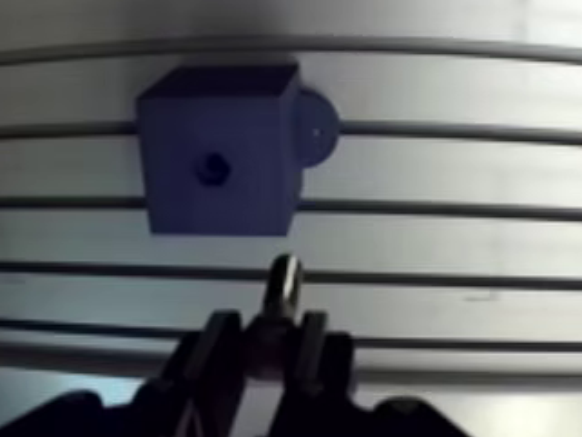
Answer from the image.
Using depth, how far is the spot at pixel 497,136 from the spot at pixel 232,227? In centimetres, please.
=> 16.4 centimetres
What is the direct line distance between the spot at pixel 388,408 and the spot at pixel 339,129? In centimetres, please.
=> 29.7 centimetres
What is the distance between the camera and the spot at pixel 140,102? In centimetres, please.
=> 33.9 centimetres
